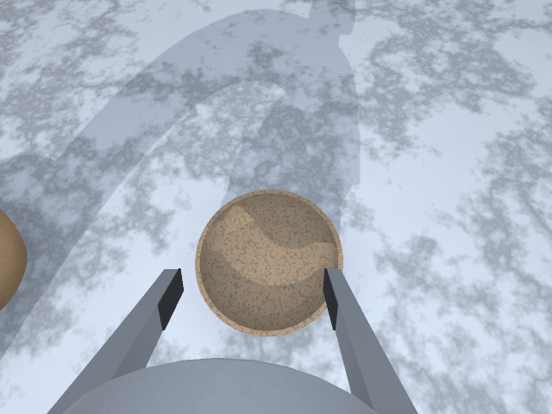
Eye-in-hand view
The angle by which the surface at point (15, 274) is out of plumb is 25°.
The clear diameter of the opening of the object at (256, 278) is 0.08 m.
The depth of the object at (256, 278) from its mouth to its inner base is 0.02 m.
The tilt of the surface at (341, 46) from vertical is 90°.
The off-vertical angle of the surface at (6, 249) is 10°.
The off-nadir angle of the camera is 24°.
